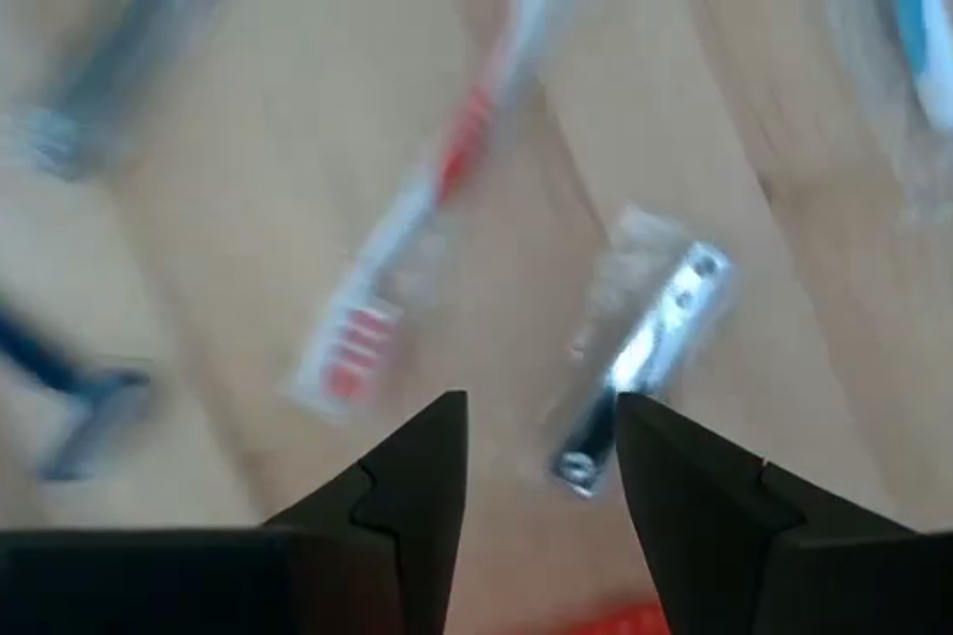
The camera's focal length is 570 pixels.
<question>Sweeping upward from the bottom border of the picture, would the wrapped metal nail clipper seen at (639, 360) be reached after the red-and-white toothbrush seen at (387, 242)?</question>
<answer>No</answer>
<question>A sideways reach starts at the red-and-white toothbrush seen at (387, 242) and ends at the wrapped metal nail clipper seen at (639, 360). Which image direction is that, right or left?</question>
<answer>Right</answer>
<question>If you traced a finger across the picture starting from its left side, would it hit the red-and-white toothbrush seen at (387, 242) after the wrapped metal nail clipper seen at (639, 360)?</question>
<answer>No</answer>
